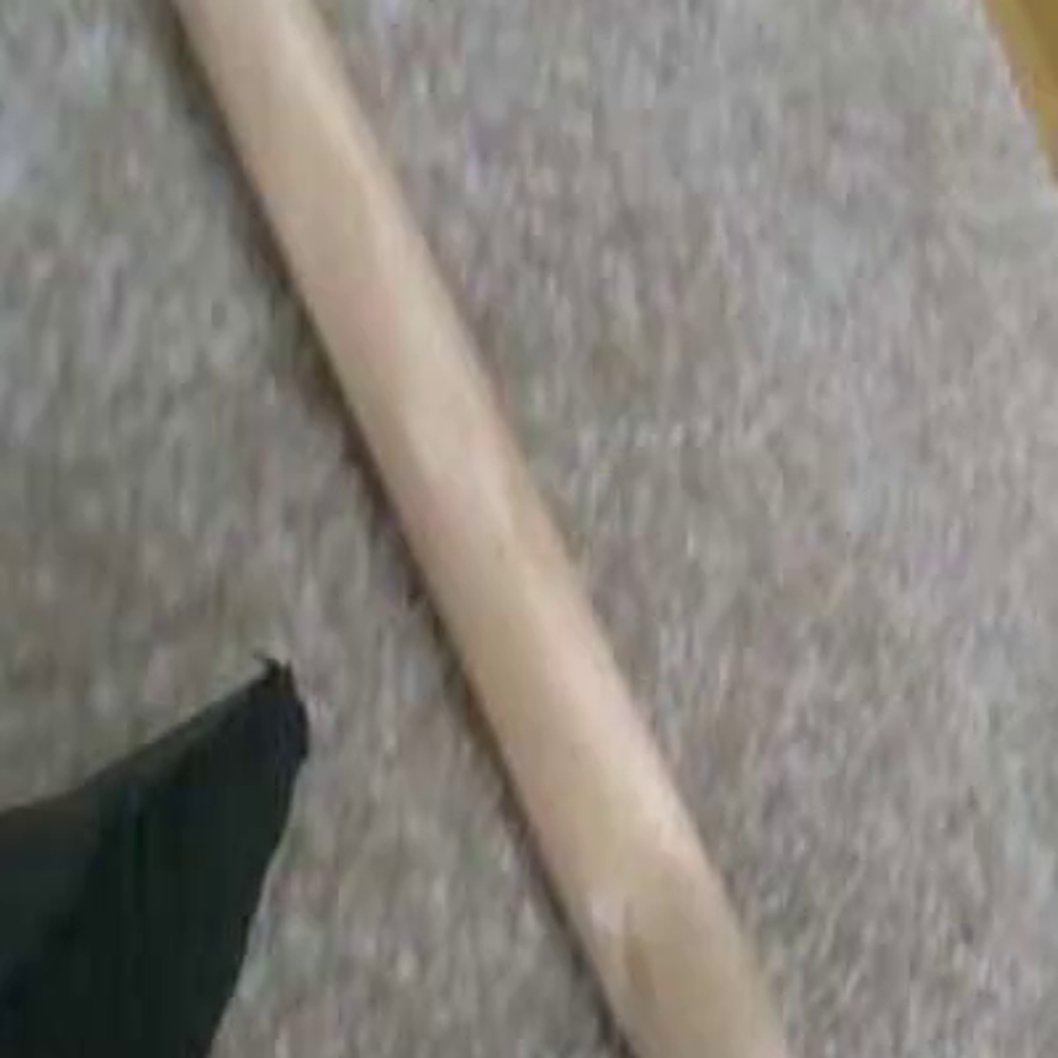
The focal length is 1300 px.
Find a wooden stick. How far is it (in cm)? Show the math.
Position in the image: (636, 876)
Edge pixels: (480, 701), (605, 643)
Size in the image = sqrt((605 - 480)^2 + (701 - 643)^2) = 138 px
Real size: about 1.6 cm
Distance from the camera = focal length * real size / size in the image = 1300 * 1.6 / 138 = 15.1 cm
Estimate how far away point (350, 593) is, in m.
0.158
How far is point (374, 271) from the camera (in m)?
0.153
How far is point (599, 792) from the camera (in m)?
0.156
